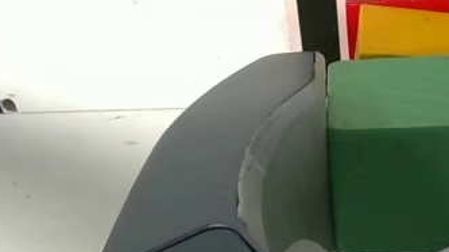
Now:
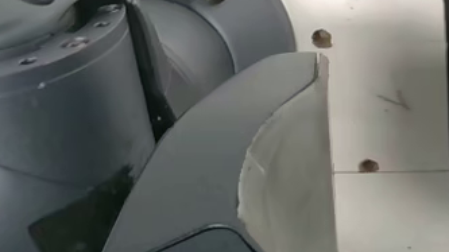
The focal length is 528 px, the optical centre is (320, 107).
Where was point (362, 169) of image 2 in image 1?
out of view
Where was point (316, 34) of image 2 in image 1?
out of view
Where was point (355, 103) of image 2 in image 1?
out of view
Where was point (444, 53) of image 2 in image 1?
out of view
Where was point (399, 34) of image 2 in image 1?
out of view
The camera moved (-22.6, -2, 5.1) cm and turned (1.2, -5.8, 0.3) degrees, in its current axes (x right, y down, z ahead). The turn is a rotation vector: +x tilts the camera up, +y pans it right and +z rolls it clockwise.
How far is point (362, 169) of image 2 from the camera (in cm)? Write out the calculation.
Same point in image 1: out of view, so can't triangulate
Depth ≈ 26.2 cm
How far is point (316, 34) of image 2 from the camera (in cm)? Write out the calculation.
Same point in image 1: out of view, so can't triangulate
Depth ≈ 22.9 cm
